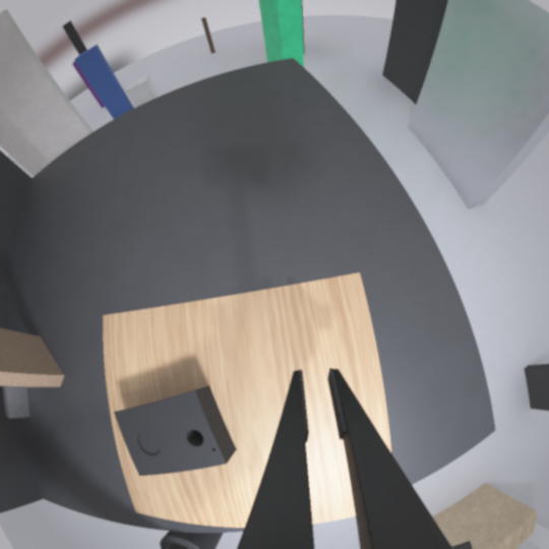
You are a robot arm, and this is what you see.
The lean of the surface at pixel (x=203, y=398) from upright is 1°.
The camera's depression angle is 71°.
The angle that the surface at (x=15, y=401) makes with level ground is 90°.
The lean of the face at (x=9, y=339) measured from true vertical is 0°.
